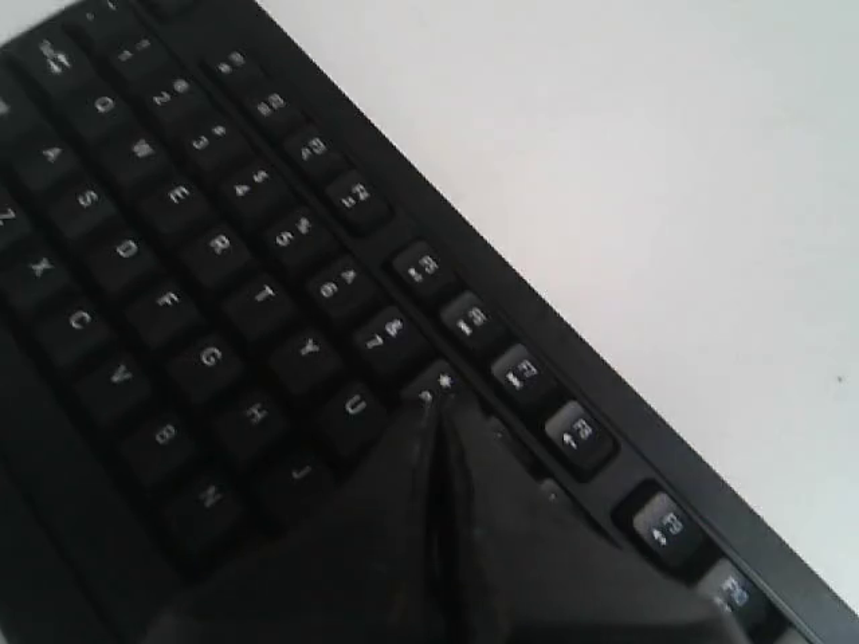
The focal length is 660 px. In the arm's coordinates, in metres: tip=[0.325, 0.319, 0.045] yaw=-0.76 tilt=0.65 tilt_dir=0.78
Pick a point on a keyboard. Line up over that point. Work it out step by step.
Keyboard: pixel (236, 281)
Where the gripper would land: (428, 483)
Error right in the picture ~ -0.050 m
Error up in the picture ~ 0.049 m
Picture right, in the arm's axes = (cos(yaw), sin(yaw)) = (cos(-0.76), sin(-0.76)) = (0.725, -0.689)
Picture up, in the arm's axes = (-sin(yaw), cos(yaw)) = (0.689, 0.725)
Move = error right * picture right + error up * picture up = -0.050 * (0.725, -0.689) + 0.049 * (0.689, 0.725) = (-0.002, 0.070) m
Target = tip + move = (0.325, 0.319) + (-0.002, 0.070) = (0.323, 0.389) m
Distance to move = sqrt((-0.002)**2 + 0.070**2) = 0.070 m
Lined up to begin with (within 0.02 m)? 0.070 >= 0.02, so no
